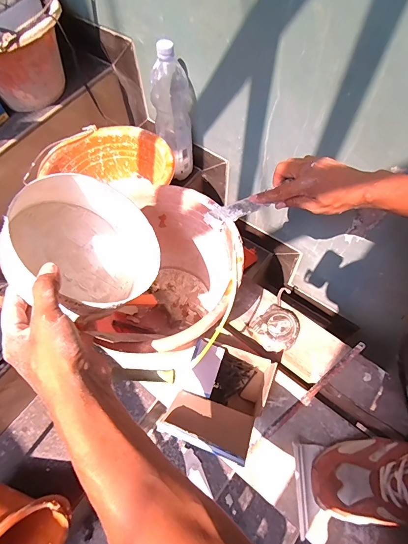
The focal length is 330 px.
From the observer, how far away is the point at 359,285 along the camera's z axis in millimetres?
892

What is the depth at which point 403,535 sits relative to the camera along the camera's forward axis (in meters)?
0.491

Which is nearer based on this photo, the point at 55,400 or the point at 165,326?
the point at 55,400

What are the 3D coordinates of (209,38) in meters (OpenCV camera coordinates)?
(0.010, -0.429, 0.613)

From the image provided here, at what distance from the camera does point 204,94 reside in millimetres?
729

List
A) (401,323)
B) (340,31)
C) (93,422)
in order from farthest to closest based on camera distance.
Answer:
(401,323) > (340,31) > (93,422)

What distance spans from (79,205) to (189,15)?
41.9 cm

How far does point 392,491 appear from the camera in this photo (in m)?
0.454

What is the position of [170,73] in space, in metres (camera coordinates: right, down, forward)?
(-0.067, -0.403, 0.677)

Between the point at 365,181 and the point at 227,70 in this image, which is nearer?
the point at 365,181

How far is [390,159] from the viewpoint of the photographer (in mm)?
576

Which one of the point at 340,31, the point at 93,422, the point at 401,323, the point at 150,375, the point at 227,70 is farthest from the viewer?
the point at 401,323

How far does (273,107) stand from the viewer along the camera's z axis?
0.640m

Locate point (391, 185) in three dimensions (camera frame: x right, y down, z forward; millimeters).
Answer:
(254, -117, 451)

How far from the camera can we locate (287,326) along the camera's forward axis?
613 mm

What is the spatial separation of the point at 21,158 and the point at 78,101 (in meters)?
0.193

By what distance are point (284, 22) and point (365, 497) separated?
709 mm

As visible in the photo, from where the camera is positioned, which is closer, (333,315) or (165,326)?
(165,326)

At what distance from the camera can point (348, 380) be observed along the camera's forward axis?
602 millimetres

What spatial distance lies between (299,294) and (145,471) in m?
0.957

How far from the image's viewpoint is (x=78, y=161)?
2.385 ft

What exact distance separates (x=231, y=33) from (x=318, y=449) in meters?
0.720
